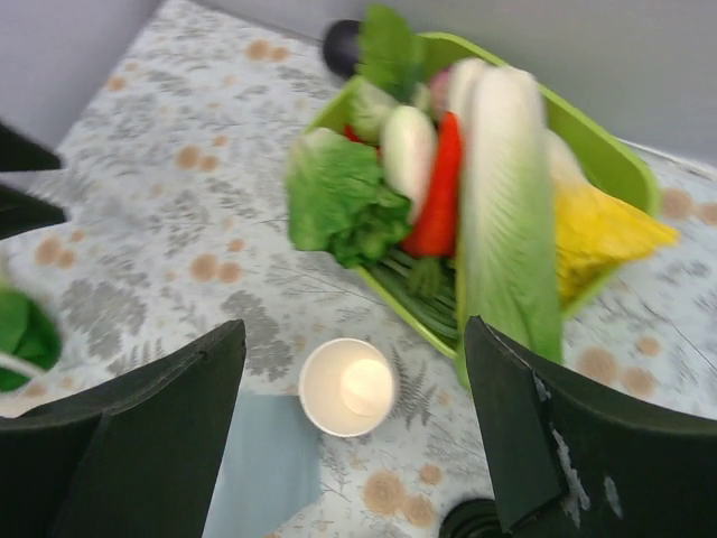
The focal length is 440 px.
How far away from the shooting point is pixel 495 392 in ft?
0.39

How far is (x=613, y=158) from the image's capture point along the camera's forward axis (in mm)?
443

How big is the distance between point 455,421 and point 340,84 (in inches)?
18.89

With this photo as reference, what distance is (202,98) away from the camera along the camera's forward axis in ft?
2.25

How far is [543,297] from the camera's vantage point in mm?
361

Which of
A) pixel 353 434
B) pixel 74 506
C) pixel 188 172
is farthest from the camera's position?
pixel 188 172

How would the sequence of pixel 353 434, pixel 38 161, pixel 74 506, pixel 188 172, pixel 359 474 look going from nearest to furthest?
pixel 74 506
pixel 353 434
pixel 38 161
pixel 359 474
pixel 188 172

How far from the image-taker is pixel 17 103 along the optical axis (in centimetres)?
69.6

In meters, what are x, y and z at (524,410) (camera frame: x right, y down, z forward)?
(0.037, 0.030, 0.097)

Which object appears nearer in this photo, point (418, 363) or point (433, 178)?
point (433, 178)

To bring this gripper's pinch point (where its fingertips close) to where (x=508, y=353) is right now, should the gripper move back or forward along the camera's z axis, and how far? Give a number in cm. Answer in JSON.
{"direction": "back", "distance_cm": 3.9}

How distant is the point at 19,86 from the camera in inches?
27.11

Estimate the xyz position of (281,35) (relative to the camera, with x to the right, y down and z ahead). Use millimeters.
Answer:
(-121, -374, 685)

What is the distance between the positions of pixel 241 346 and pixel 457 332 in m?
0.32

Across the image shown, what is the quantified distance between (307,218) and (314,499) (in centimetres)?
31.3

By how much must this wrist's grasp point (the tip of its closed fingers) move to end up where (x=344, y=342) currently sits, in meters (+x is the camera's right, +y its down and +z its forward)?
(-0.012, 0.045, 0.262)

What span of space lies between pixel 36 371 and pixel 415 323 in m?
0.51

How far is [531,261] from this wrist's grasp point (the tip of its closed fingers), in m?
0.26

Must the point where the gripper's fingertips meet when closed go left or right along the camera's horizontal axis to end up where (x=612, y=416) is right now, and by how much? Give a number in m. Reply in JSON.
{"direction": "right", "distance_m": 0.042}

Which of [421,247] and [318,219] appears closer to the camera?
[318,219]

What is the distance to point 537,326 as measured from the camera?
35.5cm

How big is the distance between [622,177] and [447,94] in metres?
0.20

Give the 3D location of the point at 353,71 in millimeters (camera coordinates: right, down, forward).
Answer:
(-7, -267, 579)

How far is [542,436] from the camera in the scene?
3.46 inches

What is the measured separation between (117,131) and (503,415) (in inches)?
30.84

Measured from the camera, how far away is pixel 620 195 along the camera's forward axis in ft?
1.48

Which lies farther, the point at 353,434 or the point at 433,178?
the point at 433,178
